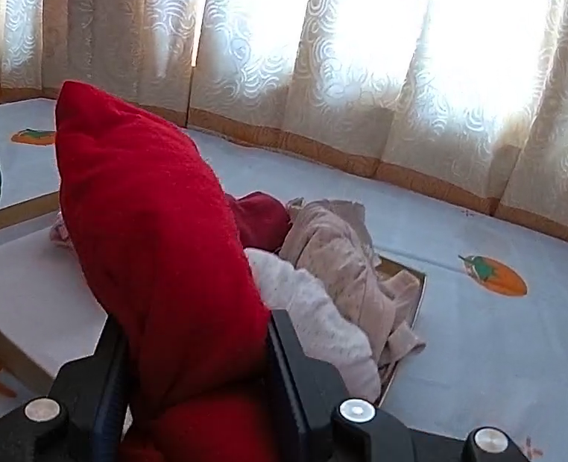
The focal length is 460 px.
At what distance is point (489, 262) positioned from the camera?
46.9 cm

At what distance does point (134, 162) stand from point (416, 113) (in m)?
0.546

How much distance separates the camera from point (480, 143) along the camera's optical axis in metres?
0.580

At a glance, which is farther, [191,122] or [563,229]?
[191,122]

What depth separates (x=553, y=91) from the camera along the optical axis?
50.6cm

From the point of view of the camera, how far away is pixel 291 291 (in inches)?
9.38

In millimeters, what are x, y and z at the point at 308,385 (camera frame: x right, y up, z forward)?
(6, -30, 86)

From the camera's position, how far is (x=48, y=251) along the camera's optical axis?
0.317m

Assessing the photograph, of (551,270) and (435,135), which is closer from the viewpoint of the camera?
(551,270)

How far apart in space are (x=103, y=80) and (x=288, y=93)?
1.085 ft

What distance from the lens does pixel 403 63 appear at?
1.883 feet

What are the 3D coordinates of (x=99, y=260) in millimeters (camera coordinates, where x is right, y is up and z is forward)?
(-42, -7, 100)

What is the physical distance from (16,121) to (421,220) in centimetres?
59.8

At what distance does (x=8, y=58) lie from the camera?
0.731 metres

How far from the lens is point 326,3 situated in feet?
1.828

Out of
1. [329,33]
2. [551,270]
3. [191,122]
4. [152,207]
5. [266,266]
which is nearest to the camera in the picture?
[152,207]

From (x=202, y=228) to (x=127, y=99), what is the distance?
2.300 feet

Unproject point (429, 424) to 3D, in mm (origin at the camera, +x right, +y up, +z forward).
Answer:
(90, -113, 245)

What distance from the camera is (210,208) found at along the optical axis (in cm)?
11.1

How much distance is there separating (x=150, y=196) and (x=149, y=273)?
1.9cm

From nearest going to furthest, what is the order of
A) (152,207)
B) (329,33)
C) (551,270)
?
(152,207) → (551,270) → (329,33)

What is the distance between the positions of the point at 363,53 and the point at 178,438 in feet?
1.922
